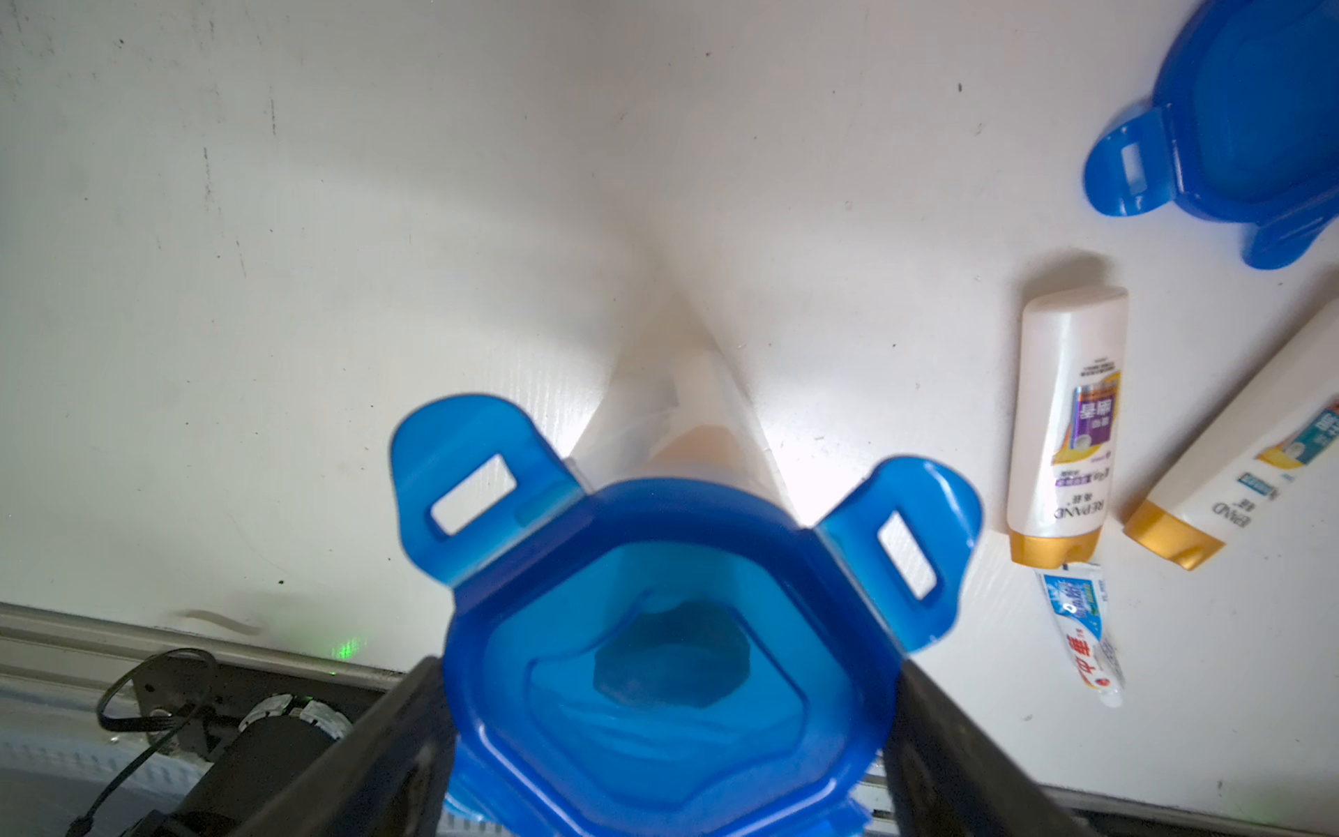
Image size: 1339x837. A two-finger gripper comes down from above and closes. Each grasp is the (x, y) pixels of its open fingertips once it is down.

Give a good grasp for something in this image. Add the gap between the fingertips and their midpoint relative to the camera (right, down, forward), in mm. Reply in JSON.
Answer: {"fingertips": [[960, 551], [1140, 446]], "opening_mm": 89, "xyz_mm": [184, 38, 226]}

